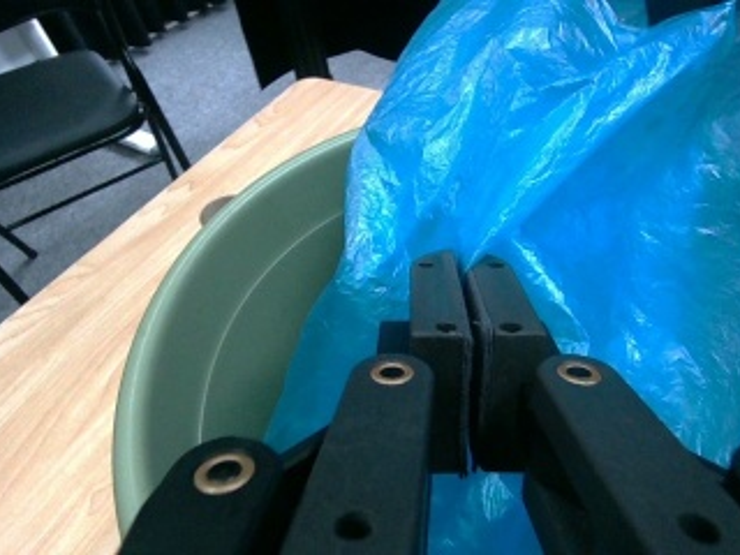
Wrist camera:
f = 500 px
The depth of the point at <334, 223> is 0.211m.
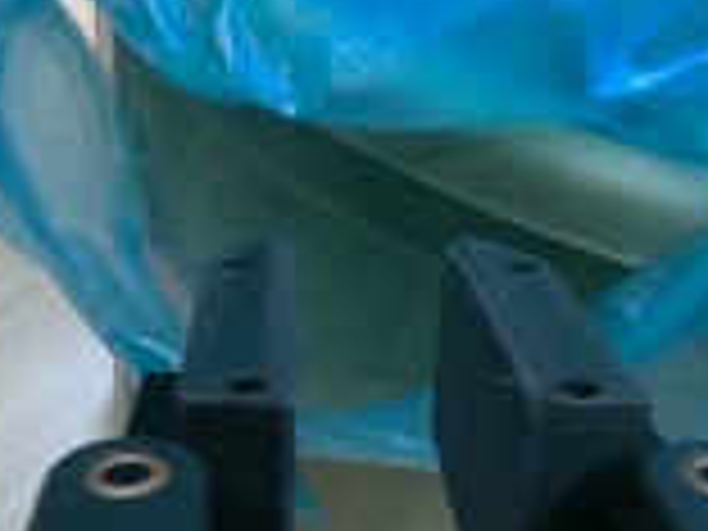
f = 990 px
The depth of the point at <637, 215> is 0.144m.
